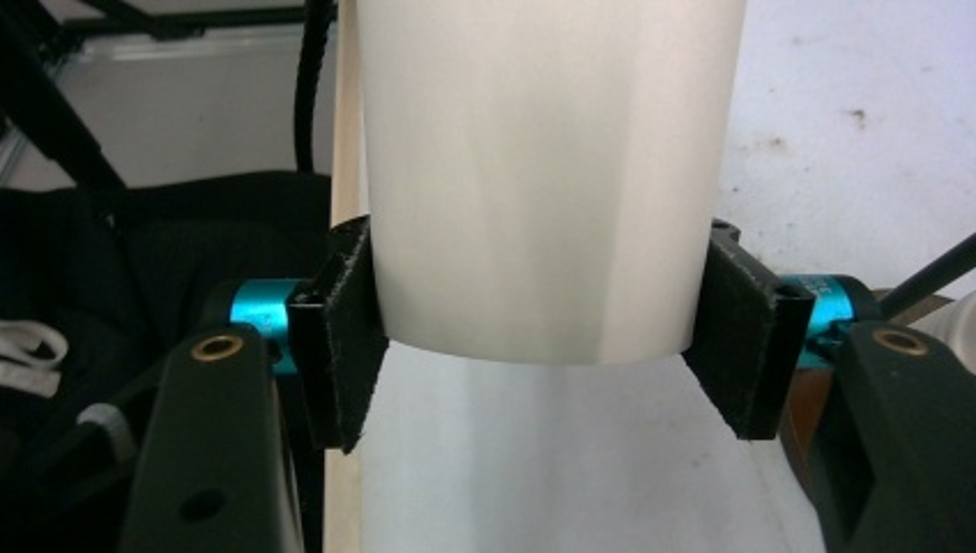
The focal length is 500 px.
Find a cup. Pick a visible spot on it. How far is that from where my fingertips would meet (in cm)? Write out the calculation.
Where the fingertips would meet: pixel (527, 305), depth: about 11.2 cm
Cup: pixel (542, 173), depth: about 5.7 cm
Ahead = object depth - fingertip depth = 5.7 - 11.2 = -5.5 cm
Right of the fingertips: about -0.3 cm
Down from the fingertips: about -1.8 cm
Straight-line distance = sqrt(ahead^2 + right^2 + down^2) = sqrt((-5.5)^2 + (-0.3)^2 + (-1.8)^2) = 5.8 cm
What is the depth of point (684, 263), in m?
0.066
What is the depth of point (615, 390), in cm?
19.2
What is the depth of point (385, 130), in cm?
6.4
